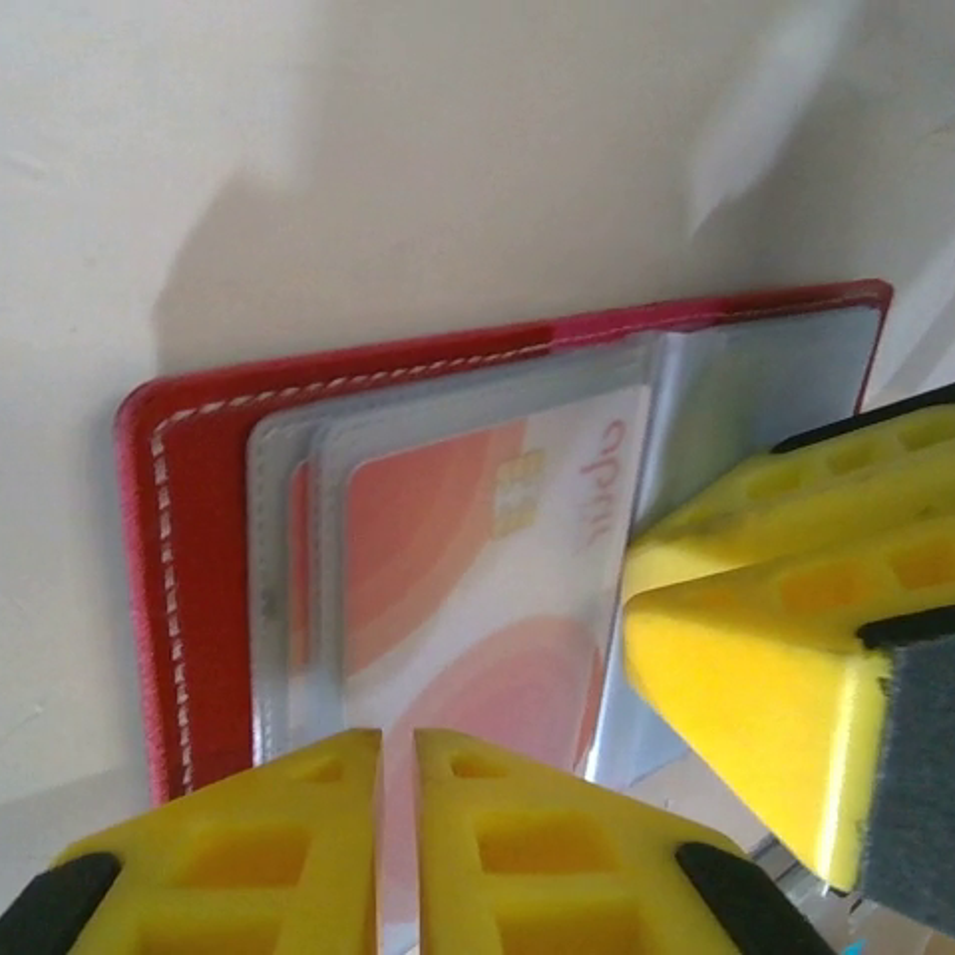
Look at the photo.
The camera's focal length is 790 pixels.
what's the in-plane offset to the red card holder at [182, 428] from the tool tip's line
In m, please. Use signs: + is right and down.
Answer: (-0.021, -0.043)
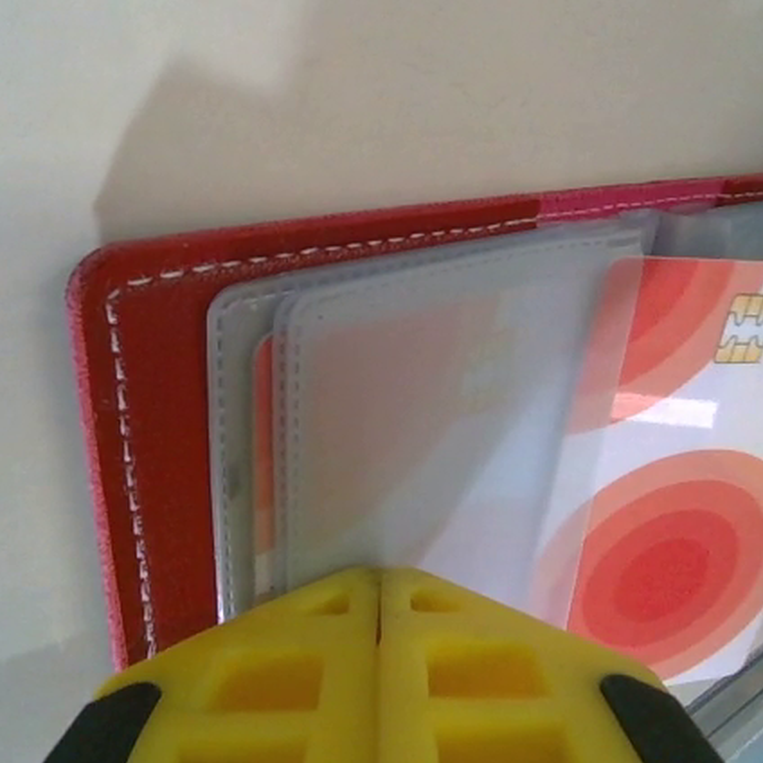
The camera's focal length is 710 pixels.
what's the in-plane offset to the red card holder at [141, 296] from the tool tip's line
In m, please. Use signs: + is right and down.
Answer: (-0.022, -0.048)
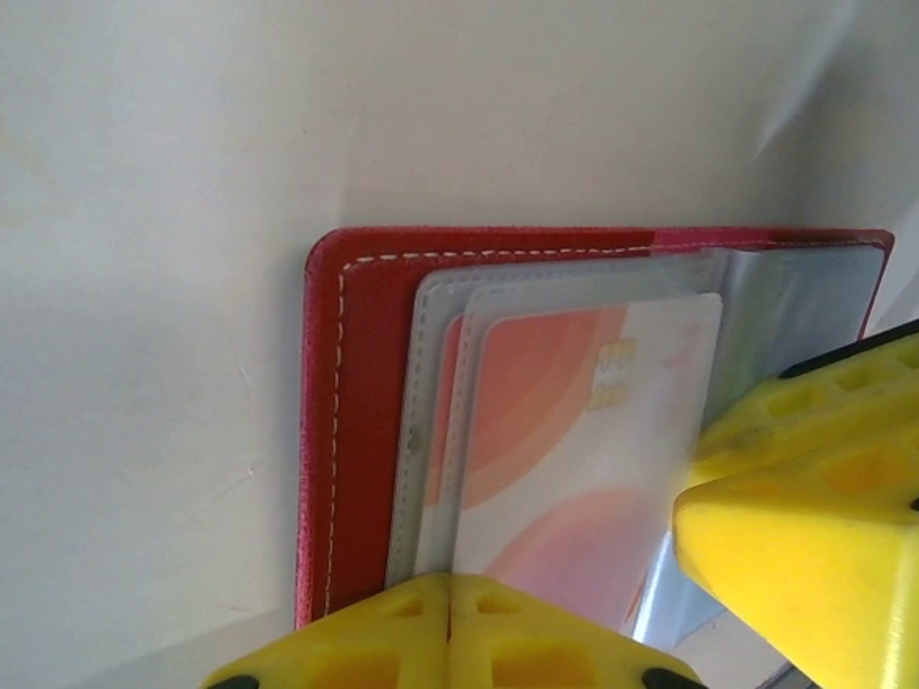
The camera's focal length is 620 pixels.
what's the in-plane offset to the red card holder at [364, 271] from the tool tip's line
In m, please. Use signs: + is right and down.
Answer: (-0.010, -0.052)
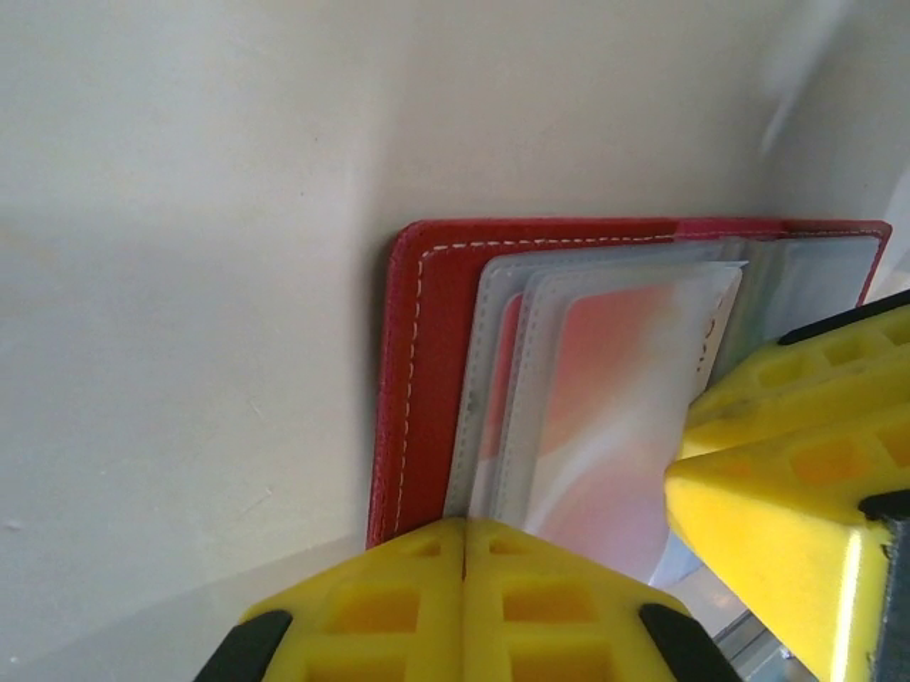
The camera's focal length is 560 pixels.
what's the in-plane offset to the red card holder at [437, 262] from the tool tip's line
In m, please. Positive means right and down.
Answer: (-0.004, -0.050)
